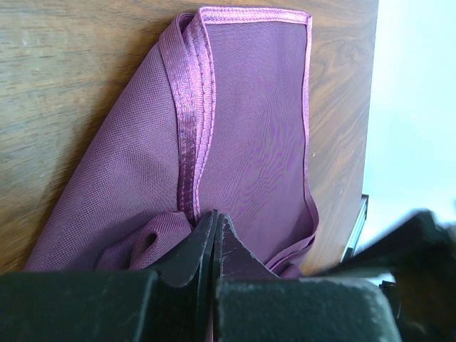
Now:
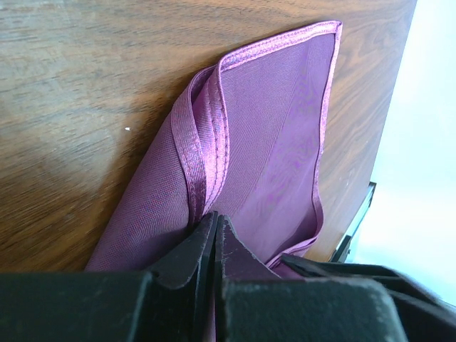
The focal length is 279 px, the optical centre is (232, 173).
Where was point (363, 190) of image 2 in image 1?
[357, 202]
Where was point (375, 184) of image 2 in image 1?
[367, 196]
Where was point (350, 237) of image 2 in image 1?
[352, 249]
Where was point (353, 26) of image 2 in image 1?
[325, 39]
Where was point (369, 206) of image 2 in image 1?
[365, 219]
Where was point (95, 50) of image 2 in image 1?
[116, 32]
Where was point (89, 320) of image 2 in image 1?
on the gripper
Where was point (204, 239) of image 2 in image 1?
on the gripper
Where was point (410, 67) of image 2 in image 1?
[381, 82]
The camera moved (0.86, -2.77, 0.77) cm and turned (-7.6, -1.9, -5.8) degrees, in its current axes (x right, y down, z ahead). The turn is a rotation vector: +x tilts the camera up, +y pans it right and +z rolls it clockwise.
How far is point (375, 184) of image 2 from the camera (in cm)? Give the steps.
In image 1: (367, 196)
Lens distortion: small
Without the rotation = (367, 196) rotated by (7.6, 1.9, 5.8) degrees = (377, 173)
Disparity in y = 173 - 184 = -11 px
Pixels from centre = 173 - 173 = 0 px
Depth = (focal length · move down - pixels from centre · move ahead) / disparity = (279 · (-2.77) - 0 · 0.77) / (-11) = (-772.83 - 0) / (-11) = -772.83 / (-11) = 70.3 cm
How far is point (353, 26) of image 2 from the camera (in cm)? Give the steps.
In image 1: (325, 39)
Lens distortion: small
Without the rotation = (325, 39) rotated by (7.6, 1.9, 5.8) degrees = (359, 0)
Disparity in y = 0 - 26 = -26 px
Pixels from centre = 0 - 173 = -173 px
Depth = (focal length · move down - pixels from centre · move ahead) / disparity = (279 · (-2.77) - (-173) · 0.77) / (-26) = (-772.83 - (-133.21)) / (-26) = -639.62 / (-26) = 24.6 cm
